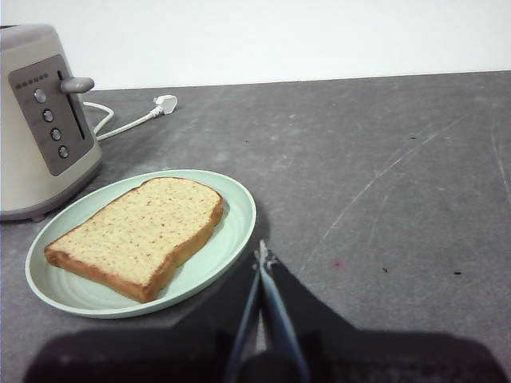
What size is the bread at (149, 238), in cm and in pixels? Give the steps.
Physical size ≈ 13.7 cm
Endpoints: (91, 278), (217, 193)
Apparent size = √((217 - 91)² + (278 - 193)²) = 152 px
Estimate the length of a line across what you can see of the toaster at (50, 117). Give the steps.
Physical size ≈ 19.1 cm
Endpoints: (50, 26), (50, 209)
Apparent size = 209 - 26 = 183 px
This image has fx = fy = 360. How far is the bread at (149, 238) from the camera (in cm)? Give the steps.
Distance = focal length · physical size / apparent size = 360 · 13.7 / 152 = 32.4 cm
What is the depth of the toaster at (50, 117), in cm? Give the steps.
Distance = focal length · physical size / apparent size = 360 · 19.1 / 183 = 37.6 cm
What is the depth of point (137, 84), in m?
0.789
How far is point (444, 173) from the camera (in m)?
0.391
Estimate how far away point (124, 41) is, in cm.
74.4
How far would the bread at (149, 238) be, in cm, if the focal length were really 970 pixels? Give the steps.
Distance = focal length · physical size / apparent size = 970 · 13.7 / 152 = 87.4 cm
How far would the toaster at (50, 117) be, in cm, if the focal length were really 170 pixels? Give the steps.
Distance = focal length · physical size / apparent size = 170 · 19.1 / 183 = 17.7 cm
